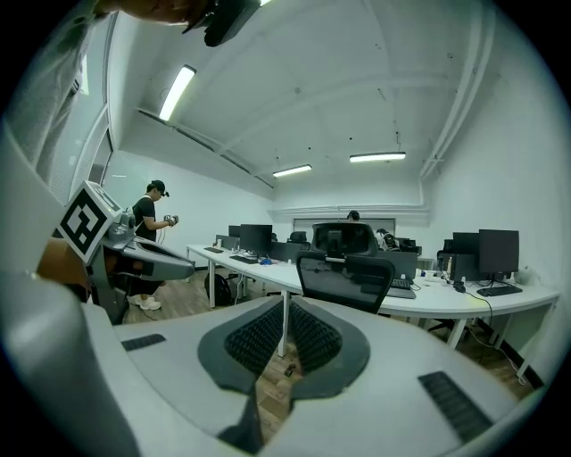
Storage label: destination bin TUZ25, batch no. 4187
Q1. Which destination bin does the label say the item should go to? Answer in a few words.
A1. TUZ25

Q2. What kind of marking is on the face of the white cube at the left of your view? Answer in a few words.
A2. A blocky black-and-white square marker

Q3. Estimate, in the real 3D scene, the distance from the chair @ (347, 278) to the surface at (279, 282). Measure in feet. Leave out the unit.
A3. 1.8

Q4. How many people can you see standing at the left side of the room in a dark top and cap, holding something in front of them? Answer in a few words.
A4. Just one person

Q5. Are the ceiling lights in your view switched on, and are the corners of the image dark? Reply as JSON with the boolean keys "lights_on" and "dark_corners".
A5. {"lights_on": true, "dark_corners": true}

